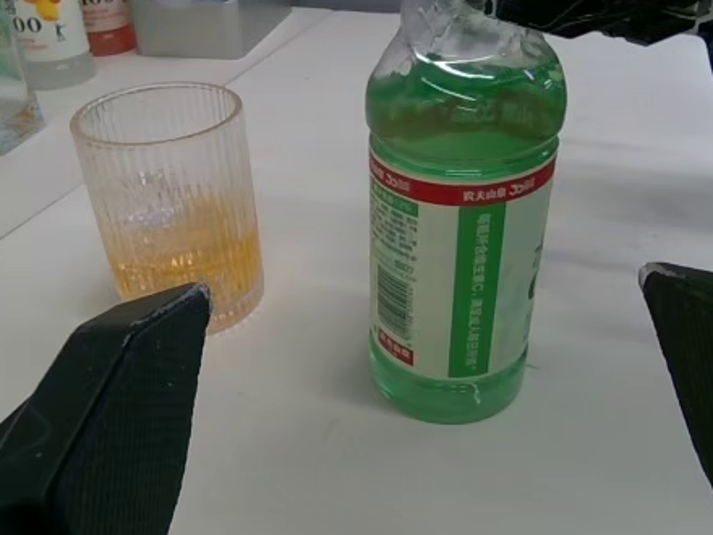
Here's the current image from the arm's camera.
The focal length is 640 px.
### depth from camera for the surface at (219, 98)
~11.0 inches

### dist the surface at (219, 98) to the surface at (543, 350)?
~7.0 inches

### Work out how much farther the surface at (282, 323) lies from the camera than the surface at (136, 214) does.
~1.7 inches

### What's the camera depth reading for the surface at (488, 480)?
~8.6 inches

### is the surface at (543, 350) nearer to camera compared to the surface at (448, 21)
Return a boolean.
false

### the camera and the surface at (93, 59) more than 36 inches apart? Return a boolean.
false

